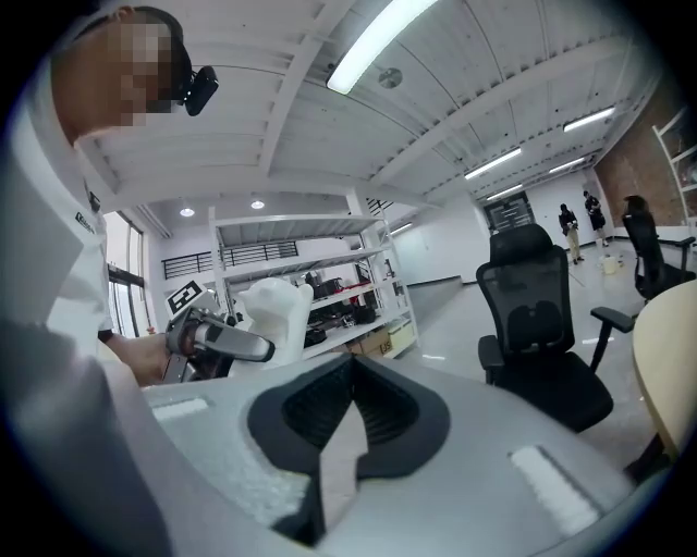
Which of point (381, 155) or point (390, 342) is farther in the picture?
point (381, 155)

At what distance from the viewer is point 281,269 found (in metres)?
1.517

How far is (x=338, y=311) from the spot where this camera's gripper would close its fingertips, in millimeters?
4222

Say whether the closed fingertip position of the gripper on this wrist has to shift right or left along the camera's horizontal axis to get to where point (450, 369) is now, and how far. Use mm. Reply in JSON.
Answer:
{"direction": "right", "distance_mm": 941}

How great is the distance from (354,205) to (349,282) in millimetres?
2560

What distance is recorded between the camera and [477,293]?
3.626 meters

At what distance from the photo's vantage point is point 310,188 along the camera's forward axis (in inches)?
83.20

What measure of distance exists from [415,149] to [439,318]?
9.381 feet

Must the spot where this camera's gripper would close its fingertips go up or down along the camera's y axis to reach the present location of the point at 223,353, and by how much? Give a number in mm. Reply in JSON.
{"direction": "down", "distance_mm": 28}

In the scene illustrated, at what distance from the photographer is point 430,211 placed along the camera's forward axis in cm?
464.0

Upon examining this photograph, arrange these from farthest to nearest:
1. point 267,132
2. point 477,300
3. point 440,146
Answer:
1. point 477,300
2. point 440,146
3. point 267,132

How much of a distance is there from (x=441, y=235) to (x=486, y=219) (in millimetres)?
1834

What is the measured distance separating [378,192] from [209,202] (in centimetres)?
705.7

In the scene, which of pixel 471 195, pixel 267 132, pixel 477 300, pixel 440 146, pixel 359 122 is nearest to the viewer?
pixel 267 132

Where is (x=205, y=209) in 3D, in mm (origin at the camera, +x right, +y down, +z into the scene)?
(-6161, -2735, 5228)

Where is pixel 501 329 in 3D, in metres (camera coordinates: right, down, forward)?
(0.717, 0.263, 0.627)

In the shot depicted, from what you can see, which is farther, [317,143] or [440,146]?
[440,146]

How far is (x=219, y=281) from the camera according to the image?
951 mm

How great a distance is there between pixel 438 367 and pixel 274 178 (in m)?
2.792

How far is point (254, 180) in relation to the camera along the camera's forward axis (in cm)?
160.8

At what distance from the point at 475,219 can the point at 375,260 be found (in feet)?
11.754

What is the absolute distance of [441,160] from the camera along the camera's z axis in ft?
7.879

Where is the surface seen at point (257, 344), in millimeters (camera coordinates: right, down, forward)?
(-98, 70, 147)

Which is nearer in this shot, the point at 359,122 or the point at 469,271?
the point at 359,122

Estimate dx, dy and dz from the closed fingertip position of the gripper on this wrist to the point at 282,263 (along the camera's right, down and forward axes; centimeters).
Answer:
(-55.7, -14.4, 113.9)

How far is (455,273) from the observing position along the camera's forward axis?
4.404 metres

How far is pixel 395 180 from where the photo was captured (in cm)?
288.7
